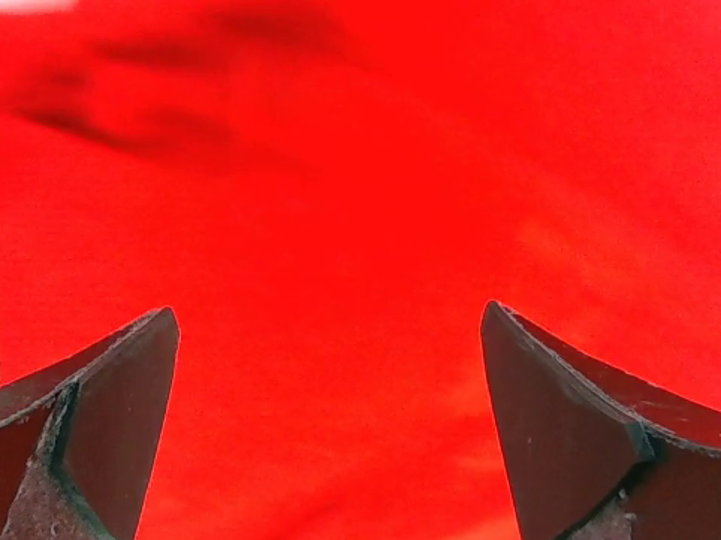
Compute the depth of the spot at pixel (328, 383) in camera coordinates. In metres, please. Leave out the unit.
0.255

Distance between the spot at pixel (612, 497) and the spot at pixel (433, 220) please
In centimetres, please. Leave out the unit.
16.7

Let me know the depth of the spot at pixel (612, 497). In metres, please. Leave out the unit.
0.083

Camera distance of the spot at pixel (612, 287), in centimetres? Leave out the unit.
26.9

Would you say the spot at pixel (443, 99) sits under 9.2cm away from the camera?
No.

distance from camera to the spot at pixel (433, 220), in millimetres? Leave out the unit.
242

